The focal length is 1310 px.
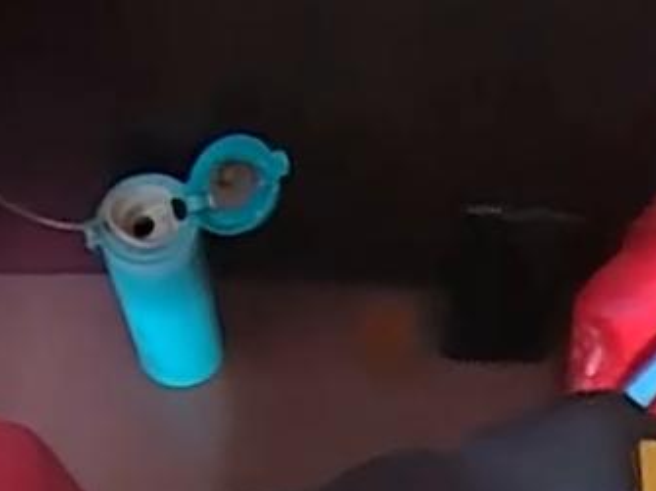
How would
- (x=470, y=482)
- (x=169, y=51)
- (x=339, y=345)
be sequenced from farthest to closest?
1. (x=339, y=345)
2. (x=169, y=51)
3. (x=470, y=482)

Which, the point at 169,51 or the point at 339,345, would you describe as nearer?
the point at 169,51

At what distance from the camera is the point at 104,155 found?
843mm

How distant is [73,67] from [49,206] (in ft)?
0.397

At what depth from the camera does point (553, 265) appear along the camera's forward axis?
92.4 centimetres

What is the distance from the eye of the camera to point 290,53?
748 mm

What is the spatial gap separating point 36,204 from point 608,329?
0.382m

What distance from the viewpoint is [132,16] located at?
2.450ft

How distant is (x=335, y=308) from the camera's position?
97.7 centimetres

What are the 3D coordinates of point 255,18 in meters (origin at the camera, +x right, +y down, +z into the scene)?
(-0.041, -0.127, 0.729)

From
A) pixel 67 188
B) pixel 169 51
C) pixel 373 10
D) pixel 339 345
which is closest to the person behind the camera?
pixel 373 10

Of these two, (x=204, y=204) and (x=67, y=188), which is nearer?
(x=204, y=204)

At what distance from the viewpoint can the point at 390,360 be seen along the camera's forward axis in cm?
97.7

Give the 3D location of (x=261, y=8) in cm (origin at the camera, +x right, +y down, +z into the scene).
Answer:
(-3.7, -13.1, 72.1)

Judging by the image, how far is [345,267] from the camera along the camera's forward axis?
38.21 inches

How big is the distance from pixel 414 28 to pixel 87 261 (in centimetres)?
36.1

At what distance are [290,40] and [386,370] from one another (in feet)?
1.070

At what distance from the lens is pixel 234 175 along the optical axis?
763 millimetres

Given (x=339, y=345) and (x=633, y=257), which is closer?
(x=633, y=257)

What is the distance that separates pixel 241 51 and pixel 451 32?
5.06 inches

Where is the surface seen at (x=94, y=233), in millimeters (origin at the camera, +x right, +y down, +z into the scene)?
(-139, -7, 780)

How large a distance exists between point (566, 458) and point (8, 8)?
452 millimetres

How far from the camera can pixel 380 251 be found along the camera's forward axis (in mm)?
947
